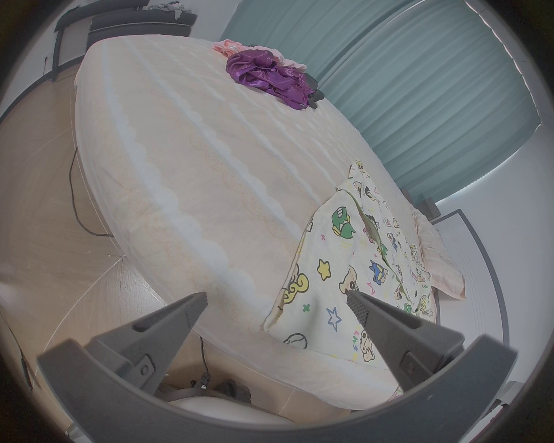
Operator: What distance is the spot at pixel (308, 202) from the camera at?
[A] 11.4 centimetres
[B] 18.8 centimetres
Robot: B
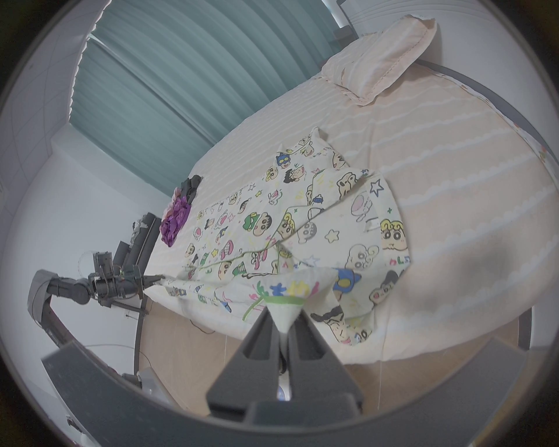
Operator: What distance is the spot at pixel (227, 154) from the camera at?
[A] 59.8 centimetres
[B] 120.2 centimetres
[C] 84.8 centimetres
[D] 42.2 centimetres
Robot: C
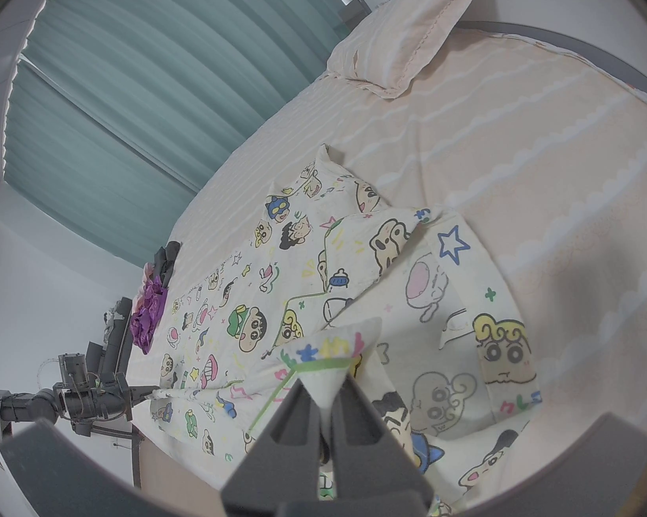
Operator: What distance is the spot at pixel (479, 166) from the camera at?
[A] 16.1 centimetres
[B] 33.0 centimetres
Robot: A
